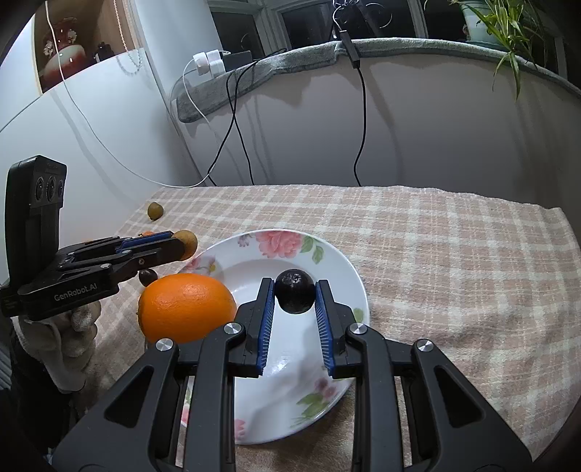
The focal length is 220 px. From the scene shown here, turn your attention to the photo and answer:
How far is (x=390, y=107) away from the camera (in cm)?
30.5

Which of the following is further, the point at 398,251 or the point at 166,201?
the point at 166,201

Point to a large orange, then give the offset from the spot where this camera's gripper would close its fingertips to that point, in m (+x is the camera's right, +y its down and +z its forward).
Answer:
(187, 308), offset (-0.066, 0.013, -0.007)

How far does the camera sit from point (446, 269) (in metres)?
0.157

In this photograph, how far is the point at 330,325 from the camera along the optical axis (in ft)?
0.261

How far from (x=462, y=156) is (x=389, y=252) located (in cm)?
28.2

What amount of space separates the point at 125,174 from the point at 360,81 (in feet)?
1.753

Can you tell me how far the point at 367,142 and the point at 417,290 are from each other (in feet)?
0.986

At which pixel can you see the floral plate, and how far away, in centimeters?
[327, 261], 16.8 centimeters

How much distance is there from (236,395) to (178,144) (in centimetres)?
61.9

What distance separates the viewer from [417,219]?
0.210 m

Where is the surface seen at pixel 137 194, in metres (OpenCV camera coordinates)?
(-0.382, -0.085, 0.452)

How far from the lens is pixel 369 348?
6.5 centimetres

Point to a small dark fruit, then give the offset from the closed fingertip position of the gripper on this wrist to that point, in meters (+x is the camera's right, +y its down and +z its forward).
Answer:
[294, 296], offset (0.000, -0.003, -0.020)

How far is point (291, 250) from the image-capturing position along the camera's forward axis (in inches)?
7.53

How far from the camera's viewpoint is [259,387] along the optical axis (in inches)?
4.85

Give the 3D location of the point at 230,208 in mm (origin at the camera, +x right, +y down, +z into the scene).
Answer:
(-89, -29, 317)

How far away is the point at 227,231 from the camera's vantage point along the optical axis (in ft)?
0.915

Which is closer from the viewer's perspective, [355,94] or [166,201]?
[355,94]
